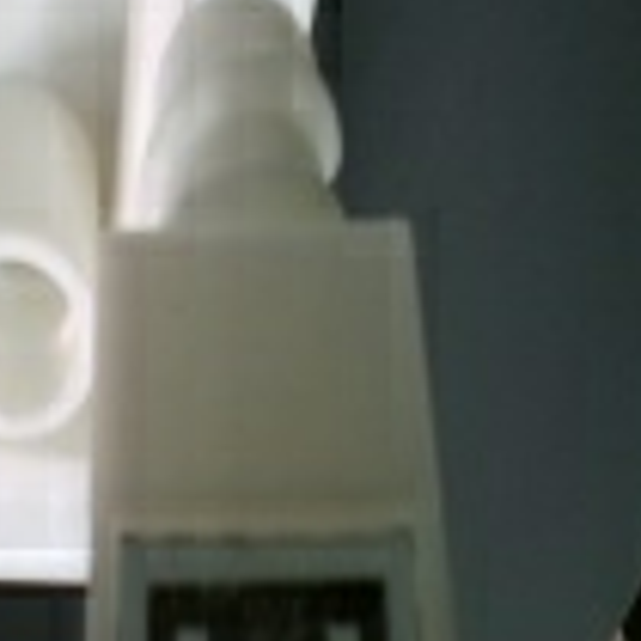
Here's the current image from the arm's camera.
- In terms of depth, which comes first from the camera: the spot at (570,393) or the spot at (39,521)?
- The spot at (39,521).
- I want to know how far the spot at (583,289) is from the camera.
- 24.8 centimeters.
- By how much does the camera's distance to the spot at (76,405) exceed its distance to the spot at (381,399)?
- 11.1 centimeters.
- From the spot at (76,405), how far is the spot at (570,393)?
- 13.6 centimeters.
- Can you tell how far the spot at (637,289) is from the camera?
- 25.2 centimeters.
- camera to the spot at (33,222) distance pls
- 17.2 centimeters.
